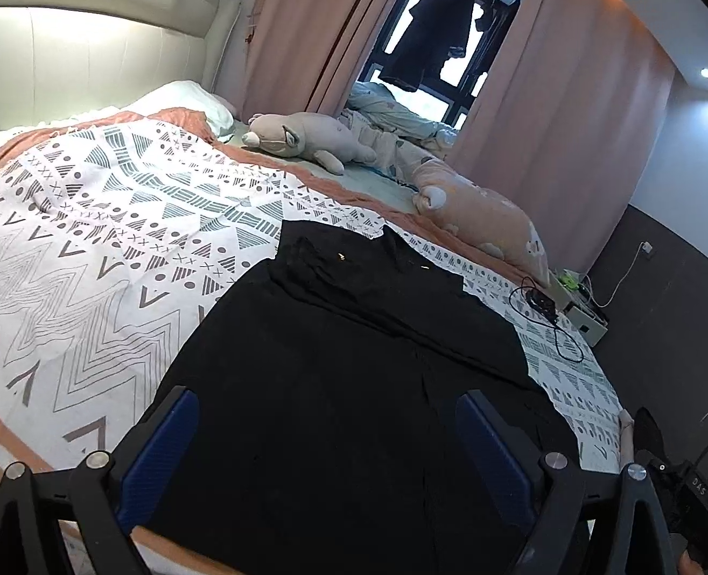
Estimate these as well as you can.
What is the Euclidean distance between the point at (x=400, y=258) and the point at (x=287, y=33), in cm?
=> approximately 139.9 centimeters
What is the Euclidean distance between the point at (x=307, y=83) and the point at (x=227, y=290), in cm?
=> approximately 142.9 centimeters
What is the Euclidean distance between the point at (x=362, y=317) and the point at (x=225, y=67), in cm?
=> approximately 164.4 centimeters
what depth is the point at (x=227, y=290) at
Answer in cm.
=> approximately 39.1 centimeters
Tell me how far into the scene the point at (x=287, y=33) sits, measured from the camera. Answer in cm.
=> approximately 128.2 centimeters
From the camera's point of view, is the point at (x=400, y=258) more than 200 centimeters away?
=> nope
